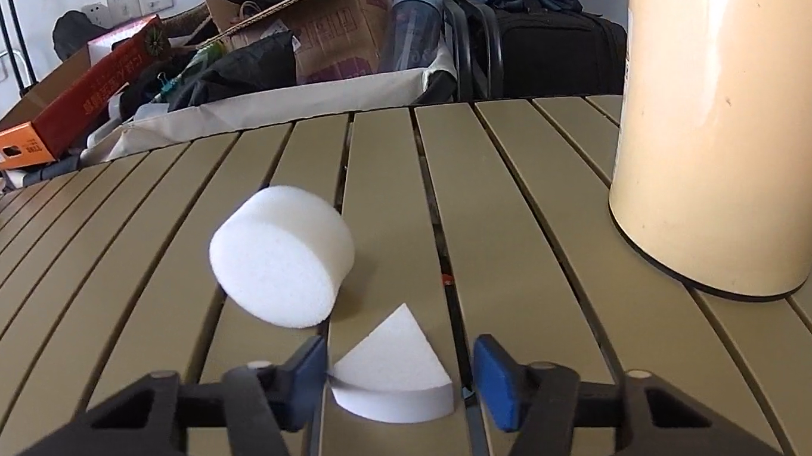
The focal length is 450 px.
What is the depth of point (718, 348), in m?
0.154
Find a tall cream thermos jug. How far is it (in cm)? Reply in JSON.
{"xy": [740, 63], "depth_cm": 12.6}
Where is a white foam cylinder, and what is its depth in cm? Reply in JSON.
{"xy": [282, 255], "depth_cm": 17.6}
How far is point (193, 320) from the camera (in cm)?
20.9
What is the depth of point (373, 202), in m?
0.284
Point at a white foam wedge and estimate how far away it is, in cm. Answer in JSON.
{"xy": [391, 377], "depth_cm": 14.6}
